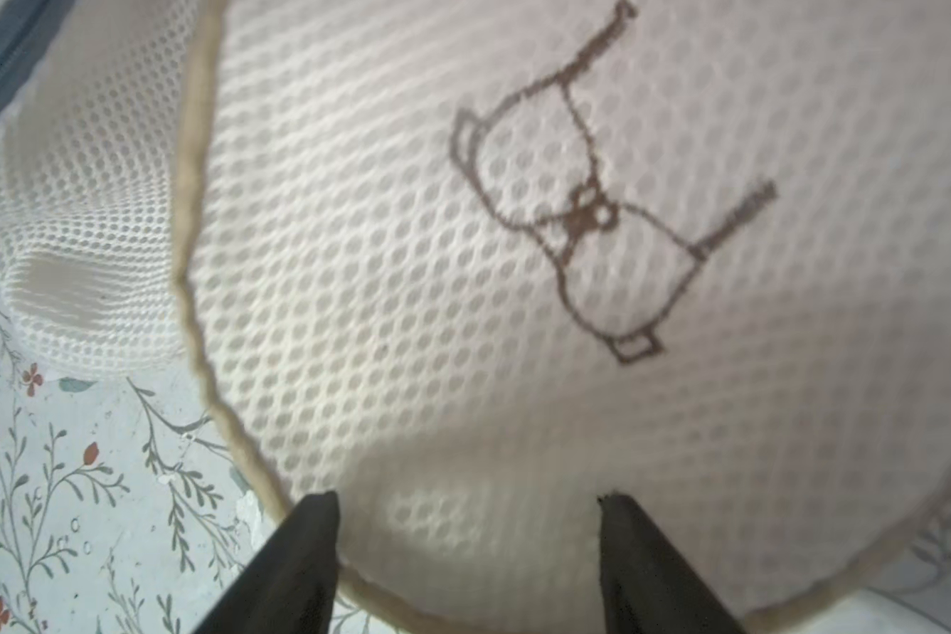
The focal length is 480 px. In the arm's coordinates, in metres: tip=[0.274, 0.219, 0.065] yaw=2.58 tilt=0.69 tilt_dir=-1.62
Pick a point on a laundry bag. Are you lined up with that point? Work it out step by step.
Laundry bag: at (9, 188)
Where the gripper would land if lowered vertically: (482, 509)
Offset right in the picture ≈ -0.127 m
Offset up in the picture ≈ 0.071 m
Picture right, in the arm's axes = (cos(yaw), sin(yaw)) = (cos(2.58), sin(2.58)) = (-0.846, 0.533)
Picture up, in the arm's axes = (-sin(yaw), cos(yaw)) = (-0.533, -0.846)
Move = offset right · picture right + offset up · picture up = -0.127 · (-0.846, 0.533) + 0.071 · (-0.533, -0.846) = (0.070, -0.128) m
New position = tip + move = (0.274, 0.219) + (0.070, -0.128) = (0.344, 0.091) m
Distance to move = √(0.070² + (-0.128)²) = 0.146 m
Lined up (within 0.02 m)? 0.146 ≥ 0.02, so no
